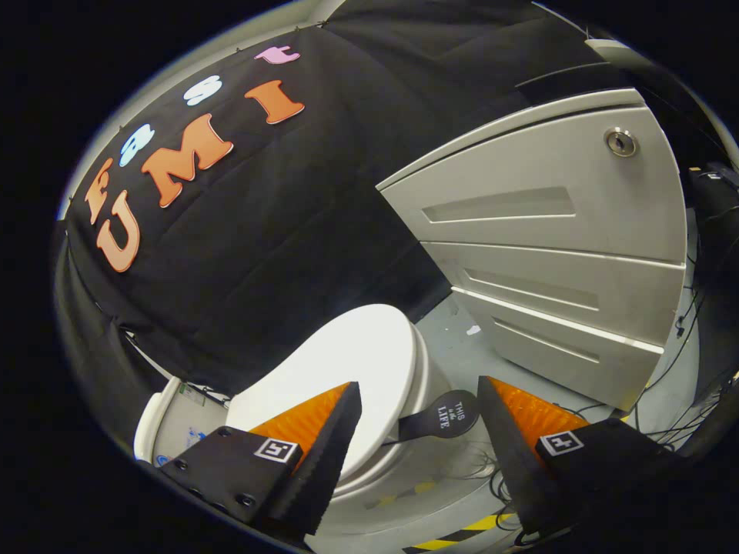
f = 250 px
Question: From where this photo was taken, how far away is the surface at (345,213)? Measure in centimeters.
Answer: 99.5 centimeters

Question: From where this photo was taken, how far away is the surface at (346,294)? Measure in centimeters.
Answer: 113.4 centimeters

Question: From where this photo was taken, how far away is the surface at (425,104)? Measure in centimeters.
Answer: 86.6 centimeters

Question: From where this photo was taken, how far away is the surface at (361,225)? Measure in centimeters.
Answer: 103.7 centimeters

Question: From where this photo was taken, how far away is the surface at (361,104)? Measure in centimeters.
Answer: 80.4 centimeters

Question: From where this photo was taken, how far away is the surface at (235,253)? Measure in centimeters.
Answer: 90.8 centimeters

